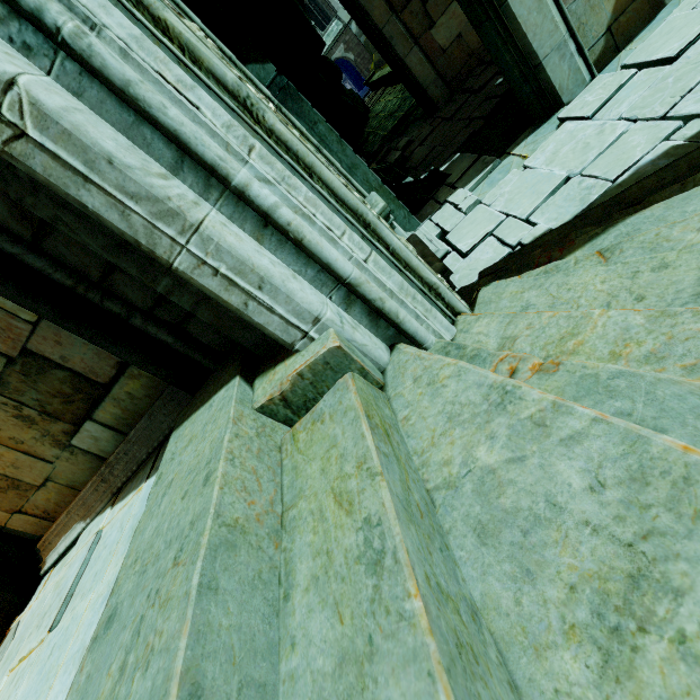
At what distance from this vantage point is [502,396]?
129 centimetres

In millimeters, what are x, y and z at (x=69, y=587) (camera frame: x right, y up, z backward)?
(-2233, -1891, -2864)

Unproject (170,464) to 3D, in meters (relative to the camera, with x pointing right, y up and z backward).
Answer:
(-1.01, -0.65, -2.02)

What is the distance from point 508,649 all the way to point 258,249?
1646 millimetres

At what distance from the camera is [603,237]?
8.57ft

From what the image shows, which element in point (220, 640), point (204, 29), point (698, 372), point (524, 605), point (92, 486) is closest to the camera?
point (524, 605)

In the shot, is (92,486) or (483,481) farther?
(92,486)

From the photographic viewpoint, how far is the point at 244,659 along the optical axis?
0.98 metres

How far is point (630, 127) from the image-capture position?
4.08m

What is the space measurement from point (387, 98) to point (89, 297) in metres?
21.5

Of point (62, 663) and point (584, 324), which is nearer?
point (584, 324)

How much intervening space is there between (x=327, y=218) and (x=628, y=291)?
1617 millimetres

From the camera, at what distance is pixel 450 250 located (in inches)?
216

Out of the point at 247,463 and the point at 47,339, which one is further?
the point at 47,339

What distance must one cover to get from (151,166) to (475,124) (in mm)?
8302

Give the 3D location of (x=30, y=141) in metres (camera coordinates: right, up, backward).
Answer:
(-1.12, 0.73, -1.27)

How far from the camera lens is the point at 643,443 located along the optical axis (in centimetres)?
91

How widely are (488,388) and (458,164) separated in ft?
23.0

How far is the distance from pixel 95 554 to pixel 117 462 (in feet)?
2.68

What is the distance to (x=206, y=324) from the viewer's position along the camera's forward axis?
2.31 m

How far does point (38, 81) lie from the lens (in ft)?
4.07

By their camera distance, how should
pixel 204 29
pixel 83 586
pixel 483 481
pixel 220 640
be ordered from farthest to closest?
pixel 204 29 > pixel 83 586 > pixel 483 481 > pixel 220 640

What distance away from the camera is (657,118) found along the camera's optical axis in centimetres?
380
